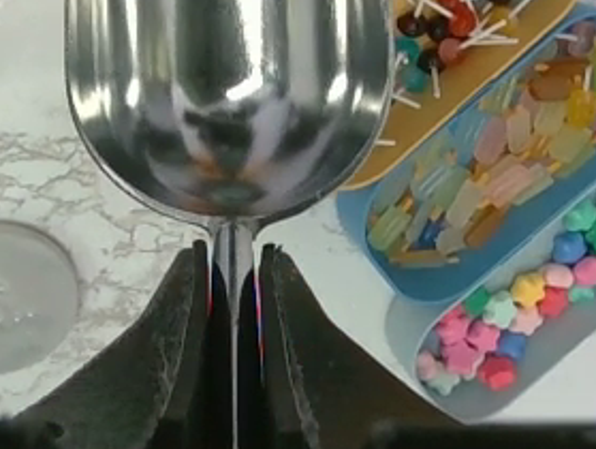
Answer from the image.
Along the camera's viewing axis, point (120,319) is 46.4 cm out.
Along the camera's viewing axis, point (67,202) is 42.0 cm out.
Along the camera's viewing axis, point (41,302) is 42.9 cm out.
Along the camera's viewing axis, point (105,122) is 10.9 cm out.
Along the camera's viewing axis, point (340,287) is 51.2 cm out.
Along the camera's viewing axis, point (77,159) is 41.2 cm out.
